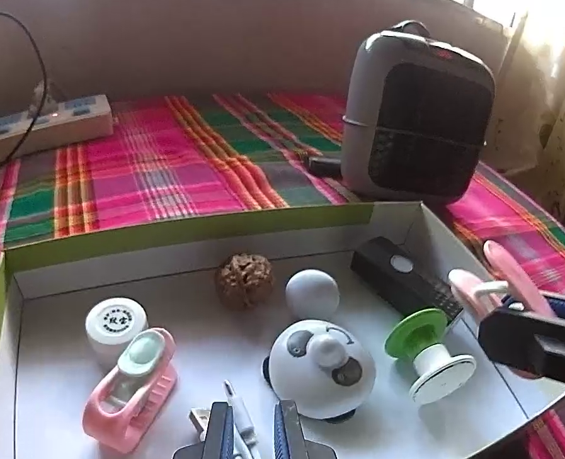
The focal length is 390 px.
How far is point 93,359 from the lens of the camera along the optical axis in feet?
0.489

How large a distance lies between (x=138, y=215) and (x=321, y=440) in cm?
17.6

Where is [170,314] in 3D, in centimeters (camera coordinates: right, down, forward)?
(-5.4, 4.0, 17.7)

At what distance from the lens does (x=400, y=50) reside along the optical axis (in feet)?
0.793

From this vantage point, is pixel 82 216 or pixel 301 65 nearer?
pixel 82 216

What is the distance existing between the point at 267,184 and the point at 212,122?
14.8 centimetres

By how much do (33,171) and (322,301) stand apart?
270mm

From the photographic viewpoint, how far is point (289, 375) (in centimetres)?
14.6

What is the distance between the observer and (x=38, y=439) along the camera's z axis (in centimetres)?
11.3

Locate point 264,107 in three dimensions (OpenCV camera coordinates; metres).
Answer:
(-0.020, -0.152, 0.468)

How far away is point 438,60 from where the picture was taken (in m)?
0.245

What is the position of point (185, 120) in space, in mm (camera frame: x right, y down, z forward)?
(-101, -121, 401)

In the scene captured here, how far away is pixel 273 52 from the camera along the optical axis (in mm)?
518

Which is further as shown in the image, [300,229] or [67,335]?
[300,229]

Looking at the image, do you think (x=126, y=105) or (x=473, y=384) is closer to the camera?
(x=473, y=384)

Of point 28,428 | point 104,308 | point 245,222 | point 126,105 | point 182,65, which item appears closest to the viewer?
point 28,428

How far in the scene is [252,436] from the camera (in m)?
0.133

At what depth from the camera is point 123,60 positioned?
0.445m

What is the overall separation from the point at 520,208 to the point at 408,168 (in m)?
0.195

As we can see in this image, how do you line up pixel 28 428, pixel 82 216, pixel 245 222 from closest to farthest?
pixel 28 428 → pixel 245 222 → pixel 82 216

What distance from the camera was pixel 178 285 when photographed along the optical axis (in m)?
0.192

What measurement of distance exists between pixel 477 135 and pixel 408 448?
0.780 ft

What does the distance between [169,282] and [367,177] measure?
166 mm
